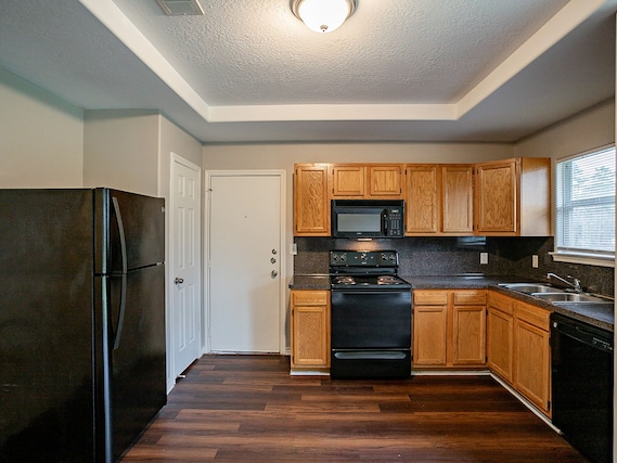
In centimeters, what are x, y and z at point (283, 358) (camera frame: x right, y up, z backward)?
(-27, -138, -349)

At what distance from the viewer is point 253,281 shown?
361 centimetres

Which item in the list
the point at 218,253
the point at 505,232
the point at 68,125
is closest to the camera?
the point at 68,125

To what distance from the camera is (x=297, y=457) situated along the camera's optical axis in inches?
77.9

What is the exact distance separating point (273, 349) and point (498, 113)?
10.5 ft

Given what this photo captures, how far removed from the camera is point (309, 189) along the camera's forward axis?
3273 millimetres

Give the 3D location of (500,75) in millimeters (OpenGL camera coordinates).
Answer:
(1334, 1084, -2208)

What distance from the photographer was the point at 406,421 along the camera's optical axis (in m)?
2.33

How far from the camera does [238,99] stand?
2.77m

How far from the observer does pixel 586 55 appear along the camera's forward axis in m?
1.83

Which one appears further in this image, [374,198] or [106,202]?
[374,198]

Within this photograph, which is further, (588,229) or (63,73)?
(588,229)

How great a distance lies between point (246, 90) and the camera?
2.60 m

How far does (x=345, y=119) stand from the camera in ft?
9.51

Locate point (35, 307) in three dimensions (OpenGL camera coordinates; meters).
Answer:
(-1.54, -0.43, -1.82)

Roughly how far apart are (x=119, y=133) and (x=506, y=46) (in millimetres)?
2906

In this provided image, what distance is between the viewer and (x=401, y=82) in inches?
96.7

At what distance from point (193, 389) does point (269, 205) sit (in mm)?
1940

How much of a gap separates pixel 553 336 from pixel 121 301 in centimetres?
280

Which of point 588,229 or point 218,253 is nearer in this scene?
point 588,229

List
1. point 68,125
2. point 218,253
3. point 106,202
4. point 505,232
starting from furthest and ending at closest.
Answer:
point 218,253 → point 505,232 → point 68,125 → point 106,202

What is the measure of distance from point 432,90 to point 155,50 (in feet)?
6.73

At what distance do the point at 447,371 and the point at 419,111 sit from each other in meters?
2.47
